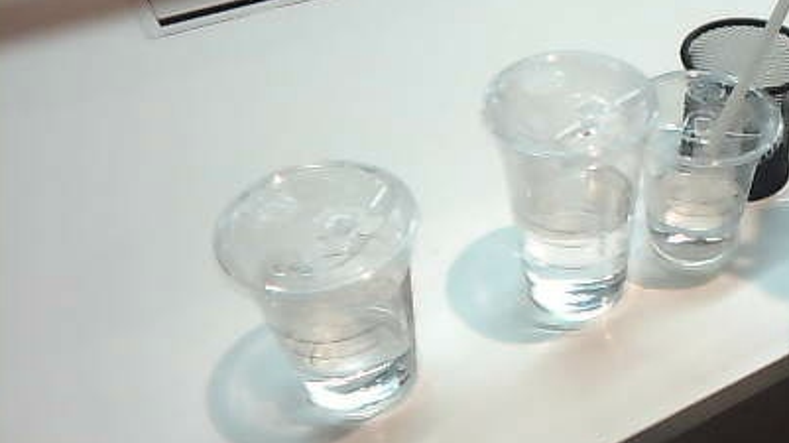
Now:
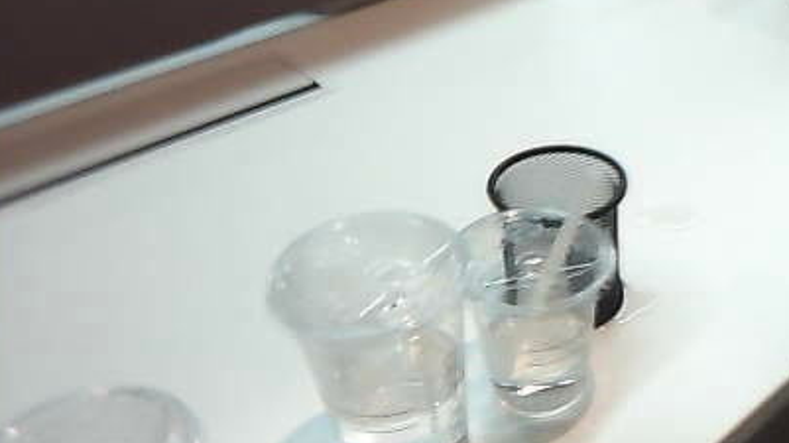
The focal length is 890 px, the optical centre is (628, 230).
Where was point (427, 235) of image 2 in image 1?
[623, 79]
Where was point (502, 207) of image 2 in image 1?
[689, 67]
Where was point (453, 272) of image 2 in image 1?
[640, 117]
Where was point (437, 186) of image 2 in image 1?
[632, 44]
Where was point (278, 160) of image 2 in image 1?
out of view
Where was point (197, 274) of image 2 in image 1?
[415, 89]
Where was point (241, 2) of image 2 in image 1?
out of view
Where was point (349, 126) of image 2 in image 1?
out of view
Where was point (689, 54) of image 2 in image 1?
out of view
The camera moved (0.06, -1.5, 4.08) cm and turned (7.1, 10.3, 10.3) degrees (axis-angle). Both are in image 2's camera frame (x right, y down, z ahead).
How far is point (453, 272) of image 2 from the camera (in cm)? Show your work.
Match in image 1: (640, 117)
Lens distortion: small
With the camera's turn undone = (640, 117) rotated by (-7.1, -10.3, -10.3) degrees = (469, 241)
Shift in y = 241 − 272 = -31 px
Pixels from centre = 241 − 230 = 11 px
Depth = (focal length × move down − pixels from centre × move ahead) ÷ shift = (890 × (-1.5) − 11 × 4.08) ÷ (-31) = (-1335 − 44.88) ÷ (-31) = -1379.88 ÷ (-31) = 44.5 cm
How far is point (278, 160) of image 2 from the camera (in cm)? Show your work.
Match in image 1: out of view, so can't triangulate
Estimated depth ≈ 78.9 cm
